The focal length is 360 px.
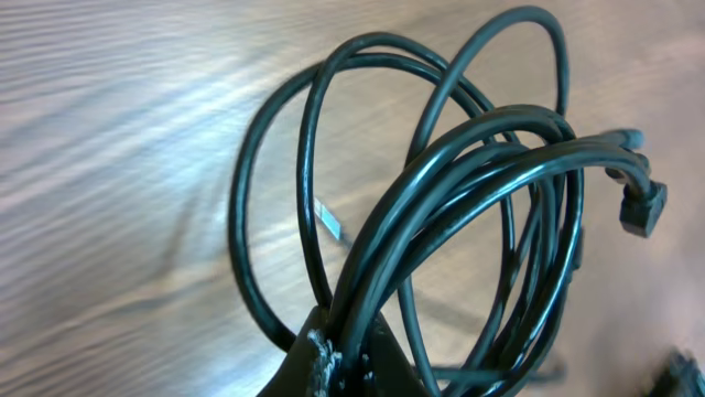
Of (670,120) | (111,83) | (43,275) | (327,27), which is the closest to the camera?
(43,275)

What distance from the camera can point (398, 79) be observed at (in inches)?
11.99

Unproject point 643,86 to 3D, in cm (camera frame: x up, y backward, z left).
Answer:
(15.2, -47.8, -39.2)

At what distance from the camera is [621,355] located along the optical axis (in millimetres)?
414

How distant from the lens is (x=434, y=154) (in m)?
0.087

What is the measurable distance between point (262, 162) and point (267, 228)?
4.6cm

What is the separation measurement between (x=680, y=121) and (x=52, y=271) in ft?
2.396

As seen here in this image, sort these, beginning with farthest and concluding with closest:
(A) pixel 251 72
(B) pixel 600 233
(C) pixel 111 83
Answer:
1. (B) pixel 600 233
2. (A) pixel 251 72
3. (C) pixel 111 83

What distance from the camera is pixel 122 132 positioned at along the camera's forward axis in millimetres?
215

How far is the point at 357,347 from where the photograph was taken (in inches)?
3.04

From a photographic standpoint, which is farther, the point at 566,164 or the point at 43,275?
the point at 43,275

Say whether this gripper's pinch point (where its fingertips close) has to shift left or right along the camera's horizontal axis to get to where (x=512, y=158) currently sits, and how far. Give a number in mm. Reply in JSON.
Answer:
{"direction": "right", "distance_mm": 43}

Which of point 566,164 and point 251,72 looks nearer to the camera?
point 566,164

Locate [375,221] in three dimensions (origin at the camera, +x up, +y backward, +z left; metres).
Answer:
(-0.005, -0.083, -0.005)

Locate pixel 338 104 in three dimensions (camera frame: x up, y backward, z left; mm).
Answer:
(74, -279, 12)

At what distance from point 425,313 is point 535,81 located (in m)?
0.274

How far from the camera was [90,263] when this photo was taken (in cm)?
20.3

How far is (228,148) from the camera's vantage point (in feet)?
0.790

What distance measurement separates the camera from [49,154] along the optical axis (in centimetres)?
19.9

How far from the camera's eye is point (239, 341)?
23.5 centimetres

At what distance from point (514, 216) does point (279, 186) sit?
0.224 meters

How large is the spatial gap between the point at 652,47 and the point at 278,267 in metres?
0.591

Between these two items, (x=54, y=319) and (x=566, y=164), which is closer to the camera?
(x=566, y=164)

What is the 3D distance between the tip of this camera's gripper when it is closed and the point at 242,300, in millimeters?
147

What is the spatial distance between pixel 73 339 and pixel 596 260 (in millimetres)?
481

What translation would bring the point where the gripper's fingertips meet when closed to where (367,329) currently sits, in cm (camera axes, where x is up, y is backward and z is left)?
(0.5, 1.7, -0.4)

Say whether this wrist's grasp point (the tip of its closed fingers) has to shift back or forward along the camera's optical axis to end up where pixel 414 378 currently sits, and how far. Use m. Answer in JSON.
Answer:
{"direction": "back", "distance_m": 0.036}
